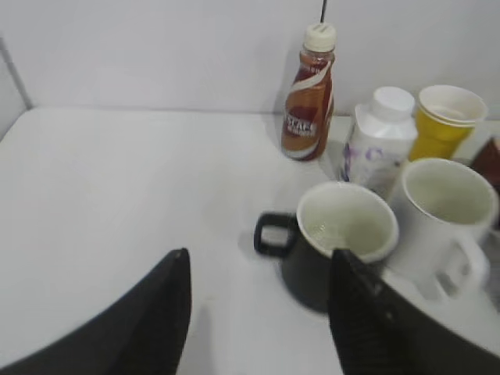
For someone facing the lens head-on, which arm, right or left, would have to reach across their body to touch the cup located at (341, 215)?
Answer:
Right.
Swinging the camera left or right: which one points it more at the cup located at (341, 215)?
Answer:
Right.
